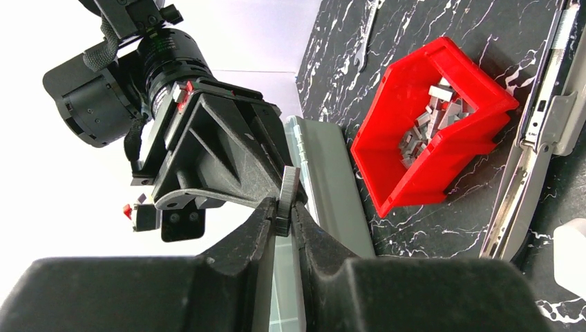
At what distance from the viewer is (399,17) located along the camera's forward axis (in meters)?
0.445

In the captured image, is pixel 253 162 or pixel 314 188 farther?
pixel 314 188

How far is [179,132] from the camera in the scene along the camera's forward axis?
0.186 m

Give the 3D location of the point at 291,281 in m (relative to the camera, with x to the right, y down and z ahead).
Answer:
(0.007, 0.175, 0.462)

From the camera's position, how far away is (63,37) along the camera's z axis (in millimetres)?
746

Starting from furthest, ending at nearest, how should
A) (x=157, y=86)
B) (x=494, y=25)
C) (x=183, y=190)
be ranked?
(x=494, y=25) → (x=157, y=86) → (x=183, y=190)

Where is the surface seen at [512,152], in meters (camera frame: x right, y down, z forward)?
(0.197, -0.014, 0.258)

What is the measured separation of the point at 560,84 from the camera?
0.734ft

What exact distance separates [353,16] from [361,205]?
36.9 cm

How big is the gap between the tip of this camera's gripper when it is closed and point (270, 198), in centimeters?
1.1

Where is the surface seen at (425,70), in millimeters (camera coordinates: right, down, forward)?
(161, -115, 346)

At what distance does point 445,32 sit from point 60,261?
429 mm

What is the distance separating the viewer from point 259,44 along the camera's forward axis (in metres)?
0.869

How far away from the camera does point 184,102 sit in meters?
0.175

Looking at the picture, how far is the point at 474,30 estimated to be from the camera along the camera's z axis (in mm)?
321

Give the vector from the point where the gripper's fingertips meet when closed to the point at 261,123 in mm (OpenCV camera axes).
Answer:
(-14, -47, 42)

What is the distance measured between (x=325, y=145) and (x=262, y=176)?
0.456m

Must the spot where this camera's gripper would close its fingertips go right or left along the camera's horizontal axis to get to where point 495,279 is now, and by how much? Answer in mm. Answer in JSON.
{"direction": "right", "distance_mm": 25}

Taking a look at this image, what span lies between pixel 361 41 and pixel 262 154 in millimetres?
483

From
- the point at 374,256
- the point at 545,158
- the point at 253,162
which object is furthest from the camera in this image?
the point at 374,256

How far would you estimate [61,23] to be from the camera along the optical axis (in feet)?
2.346

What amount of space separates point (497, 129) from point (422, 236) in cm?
18.1

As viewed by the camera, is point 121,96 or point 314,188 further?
point 314,188

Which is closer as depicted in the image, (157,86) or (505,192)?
(157,86)

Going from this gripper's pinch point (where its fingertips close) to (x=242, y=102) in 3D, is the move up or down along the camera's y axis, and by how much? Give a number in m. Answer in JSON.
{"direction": "up", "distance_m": 0.060}

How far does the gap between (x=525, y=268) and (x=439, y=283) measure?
33.0 centimetres

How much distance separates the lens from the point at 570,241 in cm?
20.1
